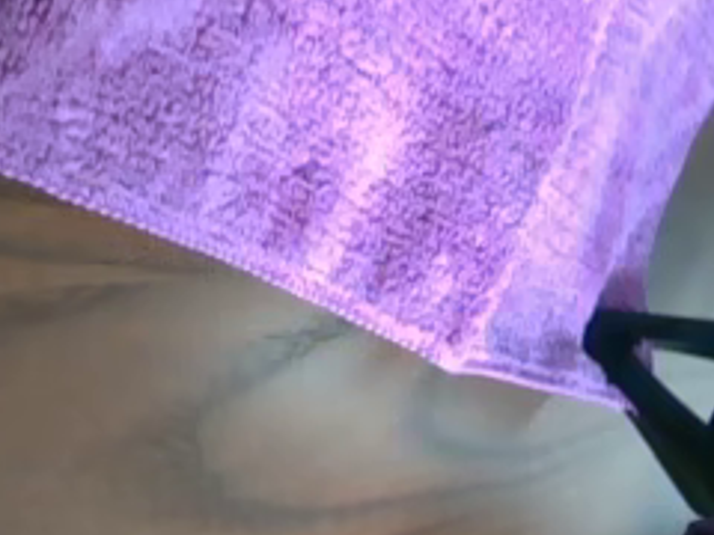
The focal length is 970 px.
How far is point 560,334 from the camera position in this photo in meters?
0.311

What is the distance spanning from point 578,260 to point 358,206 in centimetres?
12.0

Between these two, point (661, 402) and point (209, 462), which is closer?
point (209, 462)

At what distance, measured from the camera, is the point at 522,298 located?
280mm

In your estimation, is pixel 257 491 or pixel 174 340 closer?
pixel 174 340

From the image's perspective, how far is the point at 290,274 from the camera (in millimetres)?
198

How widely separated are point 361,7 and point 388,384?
0.108 meters

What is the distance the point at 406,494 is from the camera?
29.0 centimetres

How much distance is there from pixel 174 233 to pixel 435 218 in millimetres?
79

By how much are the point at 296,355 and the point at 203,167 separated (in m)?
0.063

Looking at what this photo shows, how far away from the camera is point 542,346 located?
11.93 inches

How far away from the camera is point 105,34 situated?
0.453 ft

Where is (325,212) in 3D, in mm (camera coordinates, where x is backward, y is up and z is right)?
(-196, 11, -7)

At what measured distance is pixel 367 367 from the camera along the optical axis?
0.797 feet

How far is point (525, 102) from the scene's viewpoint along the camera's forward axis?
241 millimetres

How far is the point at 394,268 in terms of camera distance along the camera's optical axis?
0.224 metres

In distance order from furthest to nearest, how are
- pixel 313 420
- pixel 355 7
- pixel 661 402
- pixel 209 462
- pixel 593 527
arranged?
pixel 593 527
pixel 661 402
pixel 313 420
pixel 209 462
pixel 355 7

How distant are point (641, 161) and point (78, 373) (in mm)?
208

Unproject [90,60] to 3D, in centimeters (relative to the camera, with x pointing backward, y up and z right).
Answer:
(-13.8, 3.1, -3.9)

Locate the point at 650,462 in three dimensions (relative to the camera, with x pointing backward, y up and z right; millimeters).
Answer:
(-491, -92, 136)

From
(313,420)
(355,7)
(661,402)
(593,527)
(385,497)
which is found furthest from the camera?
(593,527)

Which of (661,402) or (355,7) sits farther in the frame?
(661,402)

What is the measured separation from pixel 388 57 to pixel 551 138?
0.259ft
